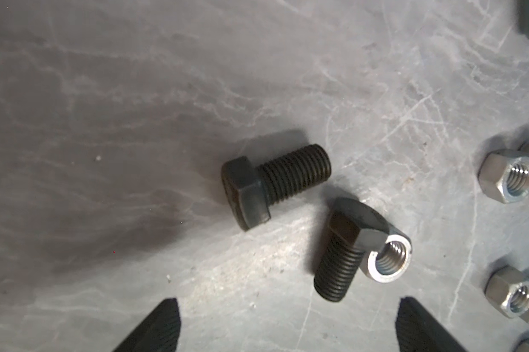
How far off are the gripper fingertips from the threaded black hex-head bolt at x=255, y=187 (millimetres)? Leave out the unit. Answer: 41
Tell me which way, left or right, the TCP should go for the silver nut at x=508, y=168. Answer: right
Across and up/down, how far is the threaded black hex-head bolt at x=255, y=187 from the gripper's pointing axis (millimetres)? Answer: left: 12, then up: 36
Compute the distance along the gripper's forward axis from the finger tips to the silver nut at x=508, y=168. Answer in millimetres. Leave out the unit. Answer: 62
